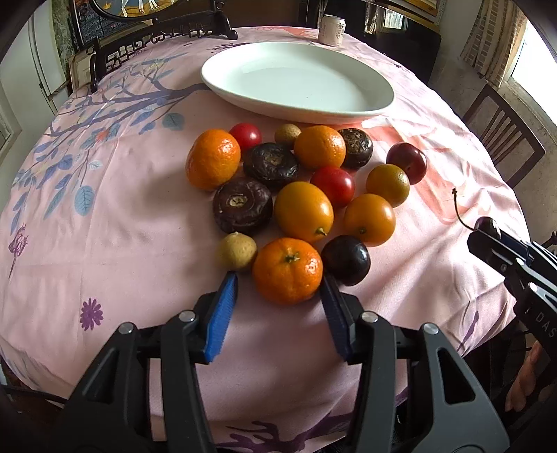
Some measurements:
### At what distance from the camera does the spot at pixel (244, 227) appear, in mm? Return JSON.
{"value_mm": 130}

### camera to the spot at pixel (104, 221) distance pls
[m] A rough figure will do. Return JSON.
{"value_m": 0.14}

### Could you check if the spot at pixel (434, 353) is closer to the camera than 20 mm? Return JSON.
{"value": false}

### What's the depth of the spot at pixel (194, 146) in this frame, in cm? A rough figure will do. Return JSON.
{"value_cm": 13}

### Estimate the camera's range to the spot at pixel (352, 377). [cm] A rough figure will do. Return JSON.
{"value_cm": 9}

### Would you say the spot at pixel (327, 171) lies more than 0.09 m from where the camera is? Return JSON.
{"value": true}

